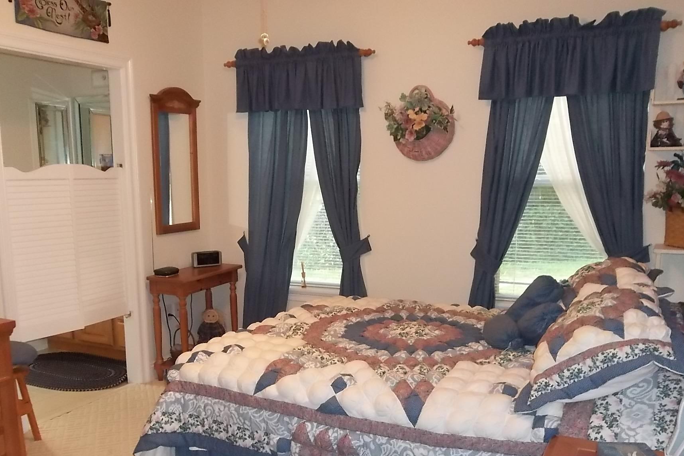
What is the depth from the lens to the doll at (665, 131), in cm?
334.0
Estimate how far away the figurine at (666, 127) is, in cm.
334.0
